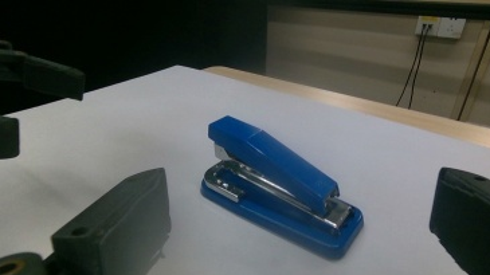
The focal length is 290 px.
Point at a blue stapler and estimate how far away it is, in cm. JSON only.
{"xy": [262, 183], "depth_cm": 22.4}
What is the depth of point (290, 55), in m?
1.584
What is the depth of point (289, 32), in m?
1.525
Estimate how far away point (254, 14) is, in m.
1.183
